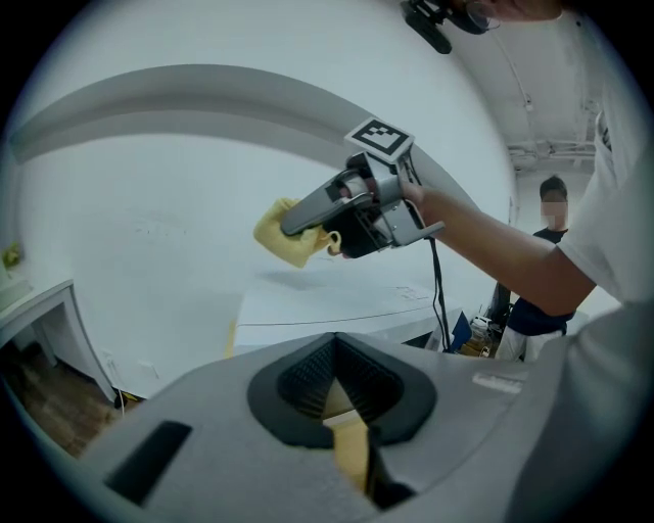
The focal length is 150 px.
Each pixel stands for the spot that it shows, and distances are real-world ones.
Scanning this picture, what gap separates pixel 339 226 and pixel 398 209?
72mm

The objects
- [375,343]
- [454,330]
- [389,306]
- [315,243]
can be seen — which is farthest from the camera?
[454,330]

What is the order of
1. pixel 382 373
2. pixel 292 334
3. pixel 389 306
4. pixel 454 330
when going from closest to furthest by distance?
pixel 382 373 → pixel 292 334 → pixel 389 306 → pixel 454 330

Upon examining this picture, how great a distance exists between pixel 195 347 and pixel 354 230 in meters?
0.73

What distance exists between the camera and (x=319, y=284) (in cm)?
28.8

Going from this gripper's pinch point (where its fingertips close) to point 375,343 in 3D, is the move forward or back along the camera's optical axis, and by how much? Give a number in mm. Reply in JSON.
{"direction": "back", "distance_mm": 21}

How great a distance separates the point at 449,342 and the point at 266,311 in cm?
37.2

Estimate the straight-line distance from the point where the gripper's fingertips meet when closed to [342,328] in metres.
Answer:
0.06

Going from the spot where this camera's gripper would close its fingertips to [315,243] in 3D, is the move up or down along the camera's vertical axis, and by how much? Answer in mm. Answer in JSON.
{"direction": "up", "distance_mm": 74}

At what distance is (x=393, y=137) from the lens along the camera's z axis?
0.14m

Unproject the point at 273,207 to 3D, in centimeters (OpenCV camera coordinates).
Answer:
(-6.8, -6.3, 17.3)

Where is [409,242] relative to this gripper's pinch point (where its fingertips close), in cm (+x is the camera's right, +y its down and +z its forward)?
(7.8, -7.3, 4.6)

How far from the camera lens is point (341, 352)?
0.10 meters

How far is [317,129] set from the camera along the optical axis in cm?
47.3

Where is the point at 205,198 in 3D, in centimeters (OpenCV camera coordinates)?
(-39.0, -19.5, 38.9)

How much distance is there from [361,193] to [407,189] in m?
0.06

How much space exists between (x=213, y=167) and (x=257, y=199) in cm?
18.4

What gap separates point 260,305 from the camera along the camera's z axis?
0.17 meters

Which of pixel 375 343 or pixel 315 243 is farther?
pixel 315 243

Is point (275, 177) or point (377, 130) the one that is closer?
point (377, 130)

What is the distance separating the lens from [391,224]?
0.518ft

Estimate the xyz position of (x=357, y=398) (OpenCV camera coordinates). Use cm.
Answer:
(1.8, 9.0, 8.0)

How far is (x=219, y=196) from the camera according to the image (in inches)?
15.96

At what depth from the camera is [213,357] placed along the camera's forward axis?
18.91 inches

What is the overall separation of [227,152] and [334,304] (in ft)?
1.82

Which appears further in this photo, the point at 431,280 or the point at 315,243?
the point at 431,280

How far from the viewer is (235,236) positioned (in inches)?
17.76
